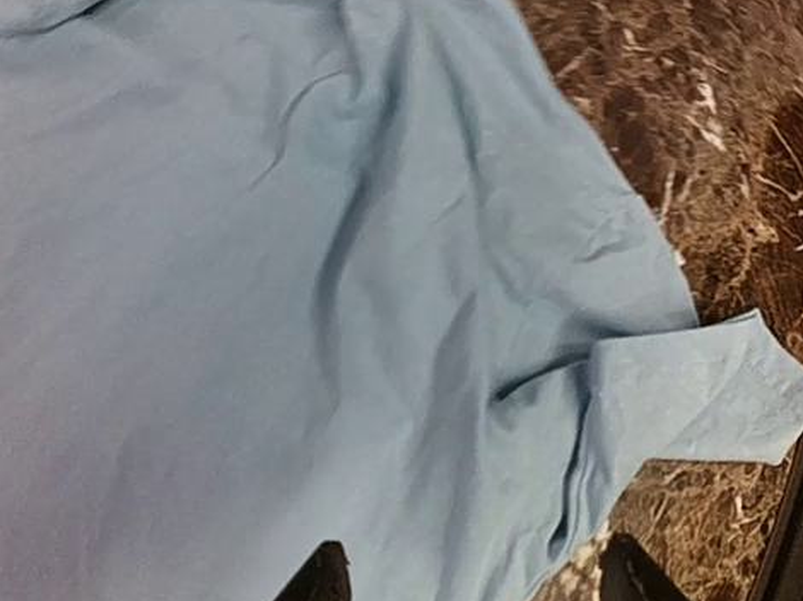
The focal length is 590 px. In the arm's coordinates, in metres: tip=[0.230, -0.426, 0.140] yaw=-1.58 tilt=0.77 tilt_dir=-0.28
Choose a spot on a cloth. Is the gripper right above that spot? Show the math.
Cloth: at (298, 274)
Going straight down, the gripper lands at: (395, 502)
Gap right in the picture ~ -0.038 m
Gap up in the picture ~ 0.084 m
Picture right, in the arm's axes = (cos(yaw), sin(yaw)) = (cos(-1.58), sin(-1.58)) = (-0.009, -1.000)
Picture up, in the arm's axes = (-sin(yaw), cos(yaw)) = (1.000, -0.009)
Move = gap right * picture right + gap up * picture up = -0.038 * (-0.009, -1.000) + 0.084 * (1.000, -0.009) = (0.084, 0.037) m
Target = tip + move = (0.230, -0.426) + (0.084, 0.037) = (0.314, -0.389) m
Distance to move = sqrt(0.084**2 + 0.037**2) = 0.092 m
Lined up (within 0.02 m)? 0.092 >= 0.02, so no
